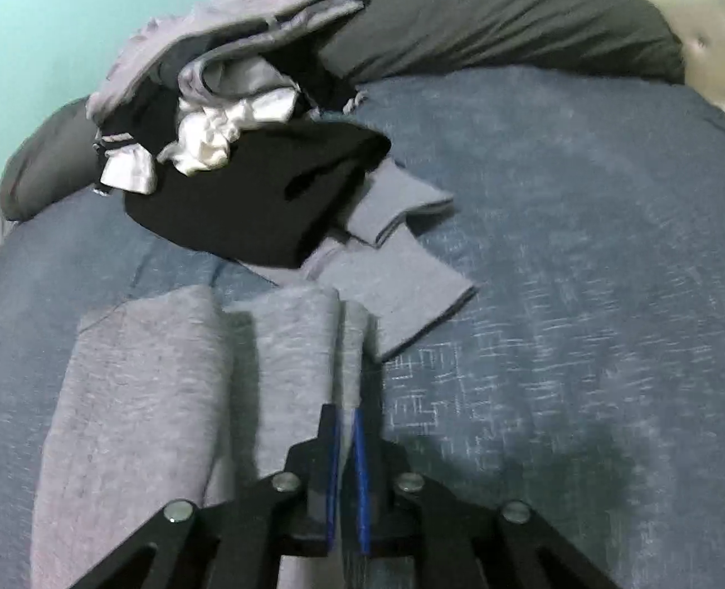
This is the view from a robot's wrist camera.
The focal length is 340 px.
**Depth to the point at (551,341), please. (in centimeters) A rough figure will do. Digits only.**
18

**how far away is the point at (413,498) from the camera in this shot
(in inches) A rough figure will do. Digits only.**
3

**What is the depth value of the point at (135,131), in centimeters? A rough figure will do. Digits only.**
37

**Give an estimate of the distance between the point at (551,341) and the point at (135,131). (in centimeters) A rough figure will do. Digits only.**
53

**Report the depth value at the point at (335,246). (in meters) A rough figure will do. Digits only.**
0.24

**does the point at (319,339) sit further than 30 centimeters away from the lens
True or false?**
False.

